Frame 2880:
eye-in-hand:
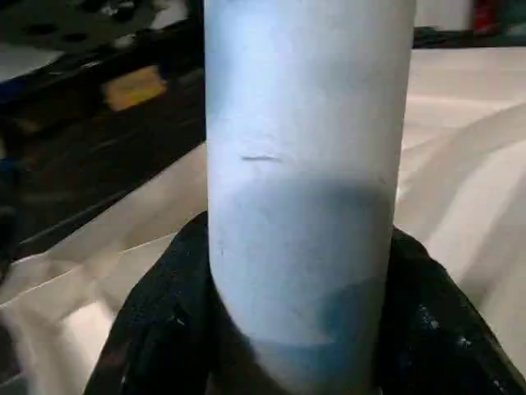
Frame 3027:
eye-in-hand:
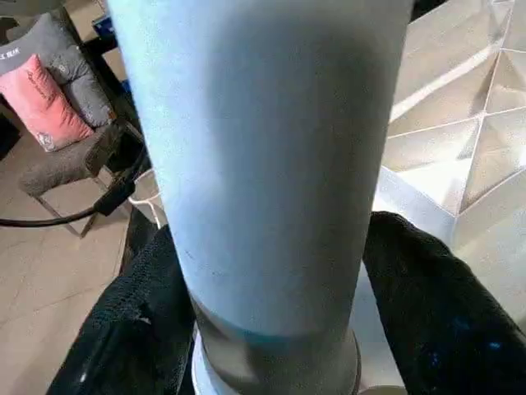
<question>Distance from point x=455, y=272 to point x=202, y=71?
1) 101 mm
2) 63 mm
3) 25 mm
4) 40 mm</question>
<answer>2</answer>
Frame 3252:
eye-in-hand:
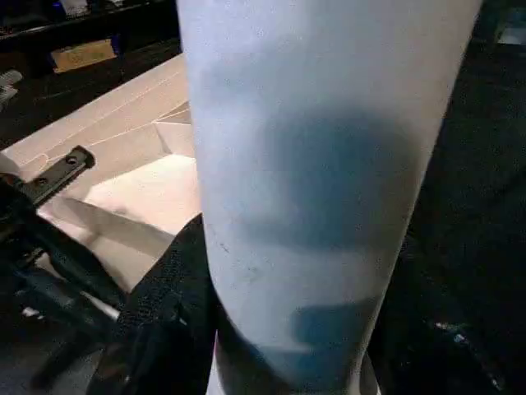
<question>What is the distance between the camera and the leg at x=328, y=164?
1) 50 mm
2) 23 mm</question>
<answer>1</answer>
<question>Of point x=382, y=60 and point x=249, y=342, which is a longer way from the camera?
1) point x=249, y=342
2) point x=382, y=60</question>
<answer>1</answer>
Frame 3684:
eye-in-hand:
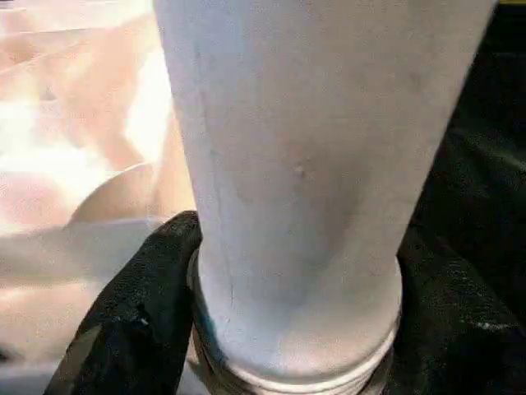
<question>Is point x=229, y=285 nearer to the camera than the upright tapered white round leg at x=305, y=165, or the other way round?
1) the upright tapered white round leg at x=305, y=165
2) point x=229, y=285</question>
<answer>1</answer>
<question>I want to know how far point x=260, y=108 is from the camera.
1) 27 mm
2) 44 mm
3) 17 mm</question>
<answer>2</answer>
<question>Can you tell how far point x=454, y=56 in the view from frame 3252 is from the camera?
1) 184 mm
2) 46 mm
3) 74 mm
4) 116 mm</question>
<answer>2</answer>
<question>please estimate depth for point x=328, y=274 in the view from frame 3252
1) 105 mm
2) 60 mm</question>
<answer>2</answer>
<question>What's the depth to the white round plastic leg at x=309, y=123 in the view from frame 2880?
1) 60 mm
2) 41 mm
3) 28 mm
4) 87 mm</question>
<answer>1</answer>
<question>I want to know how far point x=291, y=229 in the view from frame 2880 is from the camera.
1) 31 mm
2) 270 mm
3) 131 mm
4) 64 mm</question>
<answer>4</answer>
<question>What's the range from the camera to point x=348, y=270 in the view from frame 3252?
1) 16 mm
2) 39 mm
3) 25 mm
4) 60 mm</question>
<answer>4</answer>
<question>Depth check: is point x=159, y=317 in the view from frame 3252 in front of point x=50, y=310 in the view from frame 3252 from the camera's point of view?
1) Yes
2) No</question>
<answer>1</answer>
